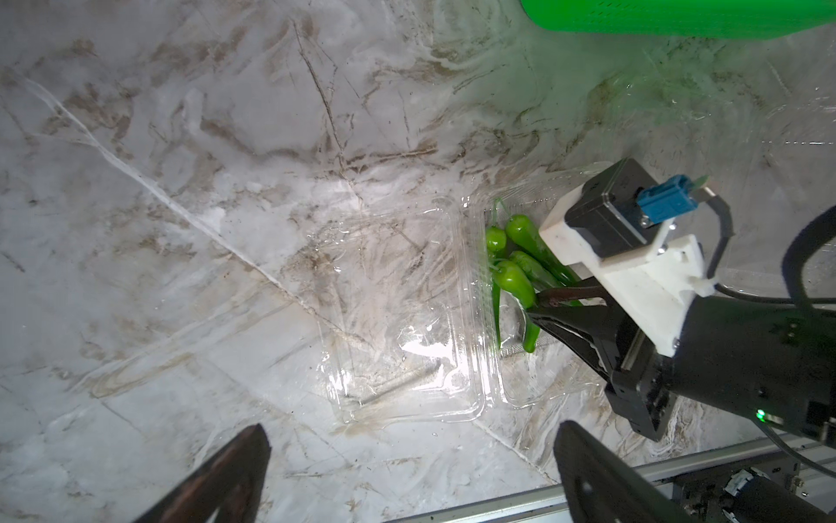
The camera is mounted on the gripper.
What lateral offset separates the green basket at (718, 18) from the gripper's fingertips? 243mm to the right
In the wrist-mounted camera's picture, how far above or below the tool's aim does the green basket appear? 150mm up
How far is the green basket in front of your fingers, counting only the gripper's forward direction? 231mm
